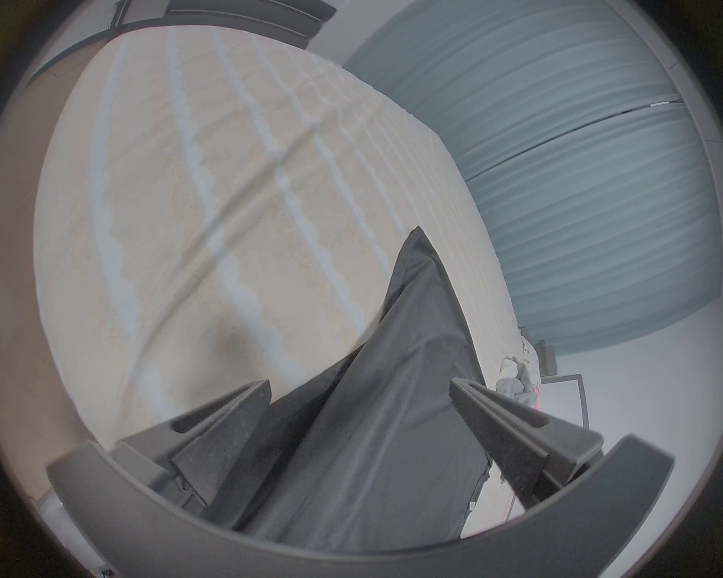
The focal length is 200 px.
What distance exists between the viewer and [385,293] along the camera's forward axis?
0.21 metres

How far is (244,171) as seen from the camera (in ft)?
0.43

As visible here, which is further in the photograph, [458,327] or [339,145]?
[458,327]

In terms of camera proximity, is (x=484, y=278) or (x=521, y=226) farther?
(x=521, y=226)

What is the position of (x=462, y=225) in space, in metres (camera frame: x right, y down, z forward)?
(0.318, -0.197, 0.553)

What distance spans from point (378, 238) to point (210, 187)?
0.578 ft

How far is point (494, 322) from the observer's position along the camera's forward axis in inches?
21.97

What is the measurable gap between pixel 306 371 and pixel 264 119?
248mm

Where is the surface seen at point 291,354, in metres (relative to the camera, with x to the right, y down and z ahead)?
(-0.049, 0.046, 0.128)

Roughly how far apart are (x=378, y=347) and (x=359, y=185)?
194 millimetres

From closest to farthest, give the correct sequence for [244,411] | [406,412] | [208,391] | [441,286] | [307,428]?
[244,411], [208,391], [307,428], [406,412], [441,286]

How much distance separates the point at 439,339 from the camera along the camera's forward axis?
25.4 centimetres

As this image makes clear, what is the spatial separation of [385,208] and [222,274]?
0.22m

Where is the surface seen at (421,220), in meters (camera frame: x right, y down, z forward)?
(0.108, -0.122, 0.329)

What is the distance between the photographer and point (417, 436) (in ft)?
0.61

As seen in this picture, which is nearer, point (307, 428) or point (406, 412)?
point (307, 428)

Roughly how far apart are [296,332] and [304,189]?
13.0cm

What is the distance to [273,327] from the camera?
0.13 metres

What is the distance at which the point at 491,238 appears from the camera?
4.209ft

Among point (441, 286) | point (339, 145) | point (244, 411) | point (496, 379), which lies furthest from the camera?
point (496, 379)

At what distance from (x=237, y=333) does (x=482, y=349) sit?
48.7 cm

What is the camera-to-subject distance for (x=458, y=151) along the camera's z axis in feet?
3.76

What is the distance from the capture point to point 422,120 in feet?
3.84
